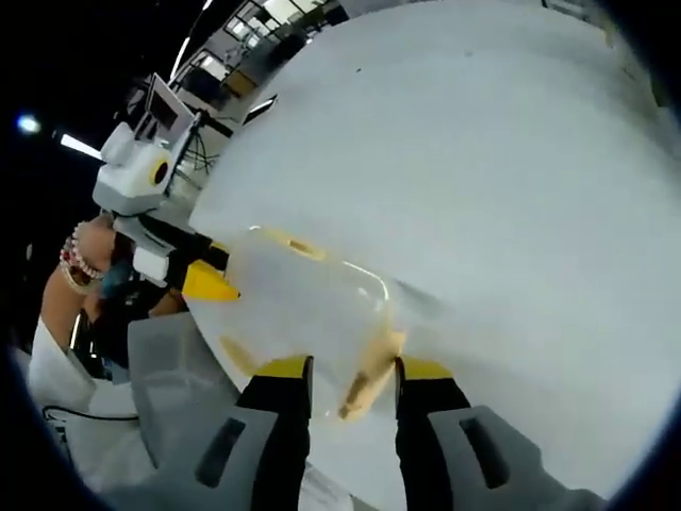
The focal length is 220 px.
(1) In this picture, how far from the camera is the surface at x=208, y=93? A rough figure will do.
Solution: 310 cm
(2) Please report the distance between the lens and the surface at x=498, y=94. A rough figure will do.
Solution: 17 cm
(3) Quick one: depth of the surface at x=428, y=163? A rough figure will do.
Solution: 20 cm
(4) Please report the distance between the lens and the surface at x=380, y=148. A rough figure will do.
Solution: 23 cm
